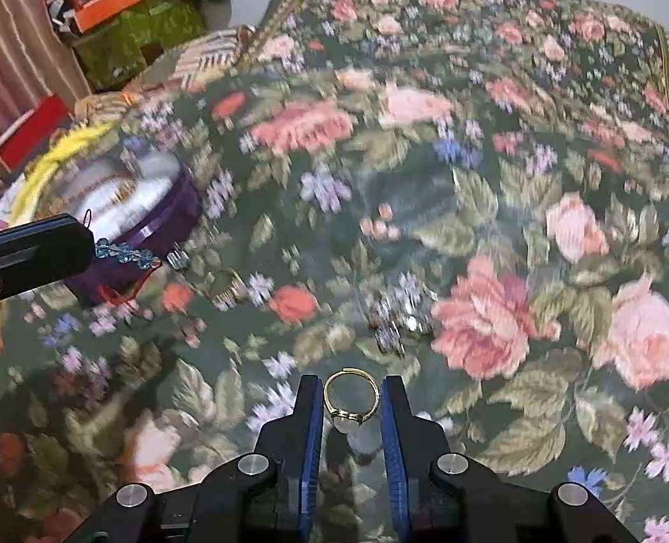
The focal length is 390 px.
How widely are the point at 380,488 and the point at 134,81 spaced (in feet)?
4.049

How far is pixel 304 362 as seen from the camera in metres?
0.165

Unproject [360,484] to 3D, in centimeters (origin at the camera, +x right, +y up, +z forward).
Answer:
(0.9, -7.8, 12.9)

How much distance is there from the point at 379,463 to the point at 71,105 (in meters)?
1.916

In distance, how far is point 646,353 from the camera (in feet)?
0.353

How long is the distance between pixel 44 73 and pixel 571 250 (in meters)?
1.935

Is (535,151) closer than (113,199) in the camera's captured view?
Yes

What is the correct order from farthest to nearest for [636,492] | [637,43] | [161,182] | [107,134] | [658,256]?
[637,43] → [107,134] → [161,182] → [658,256] → [636,492]

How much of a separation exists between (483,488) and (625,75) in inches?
25.99

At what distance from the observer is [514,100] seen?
1.002ft

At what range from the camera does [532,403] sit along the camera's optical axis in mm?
122

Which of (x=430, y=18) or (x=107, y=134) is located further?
(x=430, y=18)

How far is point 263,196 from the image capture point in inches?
8.32

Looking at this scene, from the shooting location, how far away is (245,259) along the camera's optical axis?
0.202m

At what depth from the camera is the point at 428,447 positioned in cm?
8.4

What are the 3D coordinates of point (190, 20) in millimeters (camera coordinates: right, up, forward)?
(-629, 1102, 1379)

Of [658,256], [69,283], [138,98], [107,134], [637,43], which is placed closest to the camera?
[658,256]

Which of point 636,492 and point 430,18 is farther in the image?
point 430,18

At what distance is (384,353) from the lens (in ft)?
0.536

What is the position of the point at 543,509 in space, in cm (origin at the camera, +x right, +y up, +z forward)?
(4.2, -4.8, 6.1)

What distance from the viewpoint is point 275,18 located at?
534 millimetres

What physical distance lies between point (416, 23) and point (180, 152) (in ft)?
1.476

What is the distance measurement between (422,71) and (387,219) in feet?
0.728
